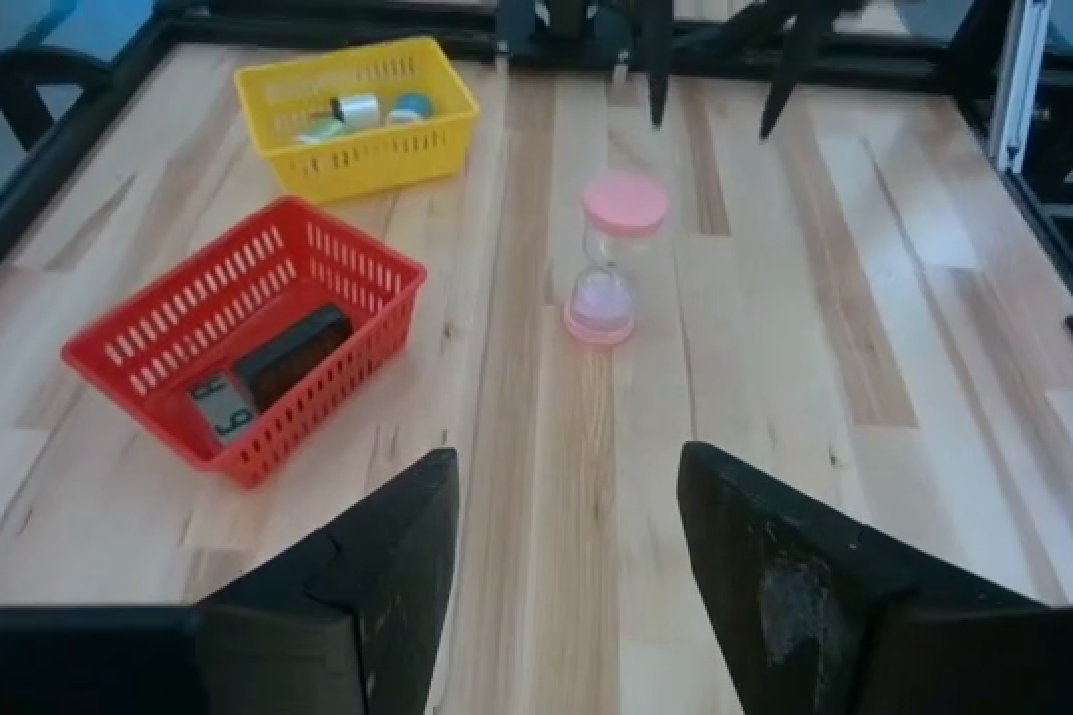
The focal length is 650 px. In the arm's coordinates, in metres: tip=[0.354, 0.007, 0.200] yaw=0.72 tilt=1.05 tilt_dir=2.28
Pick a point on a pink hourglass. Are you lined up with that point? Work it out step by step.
Pink hourglass: pixel (624, 199)
Spot straight below the gripper: below the image
Error right in the image ≈ 0.047 m
Error up in the image ≈ 0.221 m
Image right, in the arm's axes = (cos(yaw), sin(yaw)) = (cos(0.72), sin(0.72)) = (0.752, 0.659)
Image up, in the arm's axes = (-sin(yaw), cos(yaw)) = (-0.659, 0.752)
Move = error right * image right + error up * image up = 0.047 * (0.752, 0.659) + 0.221 * (-0.659, 0.752) = (-0.110, 0.197) m
Goal = tip + move = (0.354, 0.007) + (-0.110, 0.197) = (0.244, 0.204) m
Length of the move = sqrt((-0.110)^2 + 0.197^2) = 0.226 m
Lined up (within 0.02 m)? 0.226 >= 0.02, so no
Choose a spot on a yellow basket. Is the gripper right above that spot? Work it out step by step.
Yellow basket: pixel (374, 159)
Spot straight below the gripper: below the image
Error right in the image ≈ -0.107 m
Error up in the image ≈ 0.341 m
Image right, in the arm's axes = (cos(yaw), sin(yaw)) = (cos(0.72), sin(0.72)) = (0.752, 0.659)
Image up, in the arm's axes = (-sin(yaw), cos(yaw)) = (-0.659, 0.752)
Move = error right * image right + error up * image up = -0.107 * (0.752, 0.659) + 0.341 * (-0.659, 0.752) = (-0.305, 0.186) m
Goal = tip + move = (0.354, 0.007) + (-0.305, 0.186) = (0.049, 0.193) m
Length of the move = sqrt((-0.305)^2 + 0.186^2) = 0.357 m
Lined up (within 0.02 m)? 0.357 >= 0.02, so no
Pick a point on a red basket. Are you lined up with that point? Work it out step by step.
Red basket: pixel (295, 261)
Spot straight below the gripper: below the image
Error right in the image ≈ -0.147 m
Error up in the image ≈ 0.255 m
Image right, in the arm's axes = (cos(yaw), sin(yaw)) = (cos(0.72), sin(0.72)) = (0.752, 0.659)
Image up, in the arm's axes = (-sin(yaw), cos(yaw)) = (-0.659, 0.752)
Move = error right * image right + error up * image up = -0.147 * (0.752, 0.659) + 0.255 * (-0.659, 0.752) = (-0.279, 0.095) m
Goal = tip + move = (0.354, 0.007) + (-0.279, 0.095) = (0.075, 0.102) m
Length of the move = sqrt((-0.279)^2 + 0.095^2) = 0.295 m
Lined up (within 0.02 m)? 0.295 >= 0.02, so no
